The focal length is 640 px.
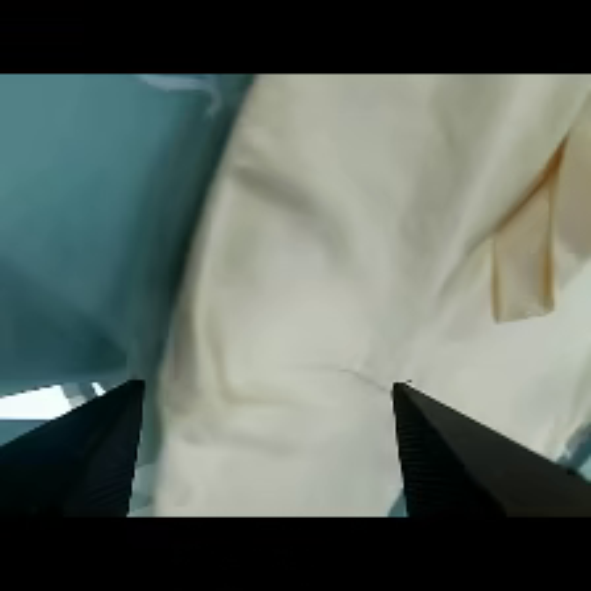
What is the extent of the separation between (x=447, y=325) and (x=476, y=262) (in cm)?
3.4

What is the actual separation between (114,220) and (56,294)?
23 millimetres

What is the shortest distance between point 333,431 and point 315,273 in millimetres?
95

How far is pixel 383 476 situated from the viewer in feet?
1.141

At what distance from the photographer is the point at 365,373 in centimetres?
27.5

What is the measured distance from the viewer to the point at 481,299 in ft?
1.021

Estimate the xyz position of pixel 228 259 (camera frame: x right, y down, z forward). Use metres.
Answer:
(-0.014, -0.013, 0.186)

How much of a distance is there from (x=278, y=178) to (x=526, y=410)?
354 mm

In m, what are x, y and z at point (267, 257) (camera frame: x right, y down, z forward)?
(-0.002, -0.015, 0.196)

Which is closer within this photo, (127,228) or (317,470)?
(127,228)

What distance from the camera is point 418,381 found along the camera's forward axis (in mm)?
313

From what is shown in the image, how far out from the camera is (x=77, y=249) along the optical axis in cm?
15.2

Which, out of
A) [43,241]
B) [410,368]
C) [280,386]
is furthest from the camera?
[410,368]

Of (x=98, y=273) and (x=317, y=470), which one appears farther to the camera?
(x=317, y=470)

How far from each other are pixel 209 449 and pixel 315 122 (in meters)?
0.120

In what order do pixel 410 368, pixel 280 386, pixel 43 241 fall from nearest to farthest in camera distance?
pixel 43 241, pixel 280 386, pixel 410 368

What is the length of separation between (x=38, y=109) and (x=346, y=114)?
0.091 meters

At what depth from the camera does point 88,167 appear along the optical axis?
0.468 ft

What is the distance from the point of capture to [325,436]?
0.916ft

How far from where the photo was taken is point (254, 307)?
0.204 metres

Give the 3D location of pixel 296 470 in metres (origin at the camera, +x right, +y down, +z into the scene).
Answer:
(0.009, 0.073, 0.279)

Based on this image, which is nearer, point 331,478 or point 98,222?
point 98,222

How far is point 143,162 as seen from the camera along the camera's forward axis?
15.1 centimetres
